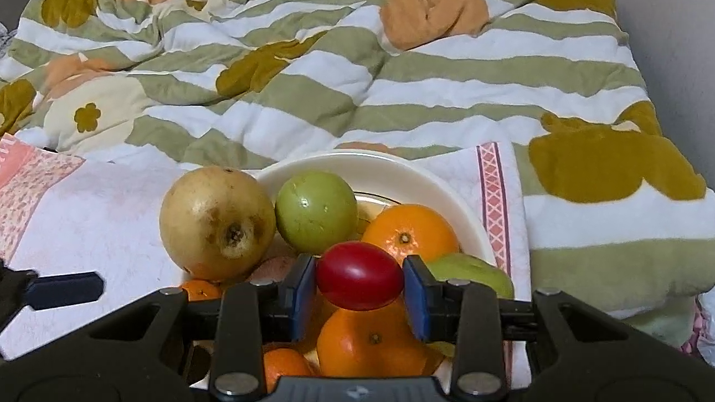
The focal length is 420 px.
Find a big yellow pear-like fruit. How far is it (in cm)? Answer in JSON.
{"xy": [216, 214], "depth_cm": 21.4}
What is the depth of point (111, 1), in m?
0.904
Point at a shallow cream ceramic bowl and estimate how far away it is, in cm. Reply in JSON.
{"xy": [382, 179], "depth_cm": 29.1}
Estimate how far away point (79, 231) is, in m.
0.325
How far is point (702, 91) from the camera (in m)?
0.571
